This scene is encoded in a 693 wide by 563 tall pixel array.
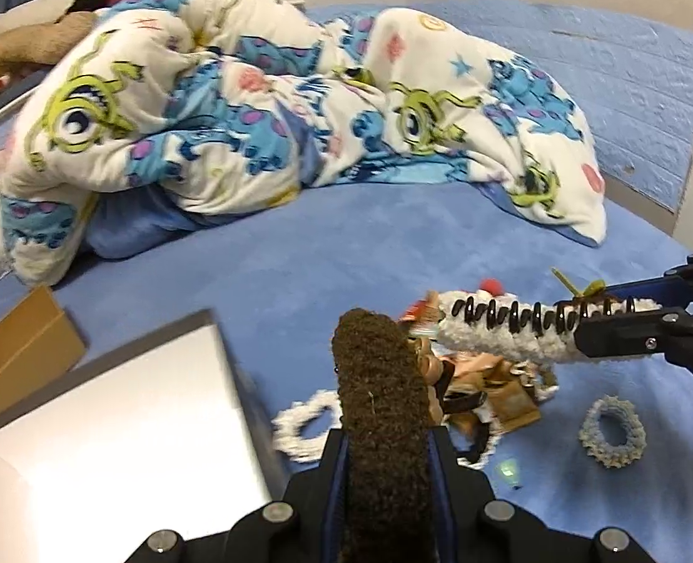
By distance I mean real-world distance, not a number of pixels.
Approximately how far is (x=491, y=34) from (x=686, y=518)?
112.8 centimetres

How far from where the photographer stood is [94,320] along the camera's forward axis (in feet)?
1.748

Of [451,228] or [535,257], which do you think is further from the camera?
[451,228]

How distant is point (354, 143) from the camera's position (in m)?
0.732

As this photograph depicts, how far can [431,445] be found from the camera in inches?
3.95

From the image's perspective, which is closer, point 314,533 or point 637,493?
point 314,533

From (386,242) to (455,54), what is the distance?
0.460 meters

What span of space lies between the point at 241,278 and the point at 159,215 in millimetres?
253

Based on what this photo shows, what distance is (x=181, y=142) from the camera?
1.894 ft

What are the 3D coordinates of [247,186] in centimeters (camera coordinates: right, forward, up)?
(-17.8, 66.1, 17.2)

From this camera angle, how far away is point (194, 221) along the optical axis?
679 mm

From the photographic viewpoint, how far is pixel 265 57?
0.729 meters

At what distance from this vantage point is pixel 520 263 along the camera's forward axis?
0.463 meters

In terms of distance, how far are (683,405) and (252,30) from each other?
0.967 meters

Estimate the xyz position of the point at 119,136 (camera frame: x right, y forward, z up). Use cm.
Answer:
(-38.2, 53.2, 25.5)

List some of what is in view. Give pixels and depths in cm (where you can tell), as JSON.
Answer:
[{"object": "white scrunchie", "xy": [305, 427], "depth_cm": 32.4}, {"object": "open white-lined box", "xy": [110, 439]}, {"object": "grey scrunchie", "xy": [613, 432], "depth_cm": 26.0}, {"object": "blue bed sheet", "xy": [286, 246], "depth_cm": 58.6}, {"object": "rumpled cartoon blanket", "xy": [273, 95], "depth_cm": 68.1}, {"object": "brown cardboard box", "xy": [24, 351]}]

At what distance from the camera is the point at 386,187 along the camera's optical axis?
2.294 ft

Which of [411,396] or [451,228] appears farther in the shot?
[451,228]
